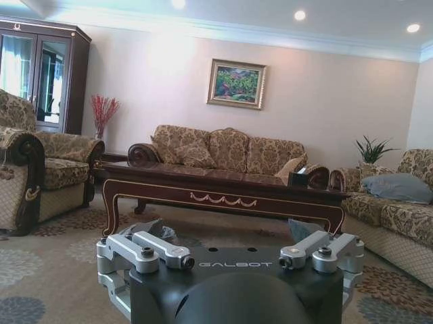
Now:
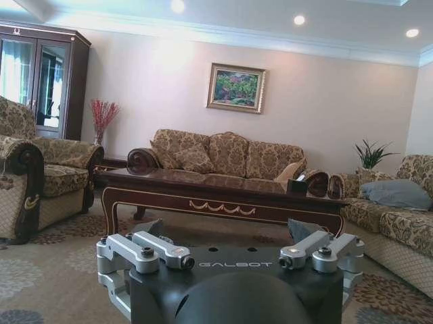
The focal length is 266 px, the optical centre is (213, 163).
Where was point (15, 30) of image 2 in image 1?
[16, 25]
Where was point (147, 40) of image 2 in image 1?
[148, 36]
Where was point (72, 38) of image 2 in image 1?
[73, 34]
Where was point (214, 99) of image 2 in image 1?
[215, 95]
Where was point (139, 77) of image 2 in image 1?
[140, 73]
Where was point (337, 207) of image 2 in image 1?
[338, 201]
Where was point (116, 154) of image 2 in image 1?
[116, 150]
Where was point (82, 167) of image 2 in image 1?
[83, 160]
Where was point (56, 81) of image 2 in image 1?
[56, 78]
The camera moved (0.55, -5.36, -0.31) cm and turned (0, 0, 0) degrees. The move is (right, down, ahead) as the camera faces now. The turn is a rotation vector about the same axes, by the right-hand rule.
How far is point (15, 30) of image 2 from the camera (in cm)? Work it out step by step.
Same point in image 1: (16, 25)
Lens distortion: small
Corrected for the turn = (16, 25) rotated by (0, 0, 0) degrees = (16, 25)
Disparity in y = 25 − 30 = -5 px, too small to triangulate
Depth ≈ 341.1 cm
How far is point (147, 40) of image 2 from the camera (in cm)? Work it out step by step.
Same point in image 1: (148, 36)
Lens distortion: small
Corrected for the turn = (148, 36) rotated by (0, 0, 0) degrees = (148, 36)
Disparity in y = 36 − 40 = -4 px, too small to triangulate
Depth ≈ 380.7 cm
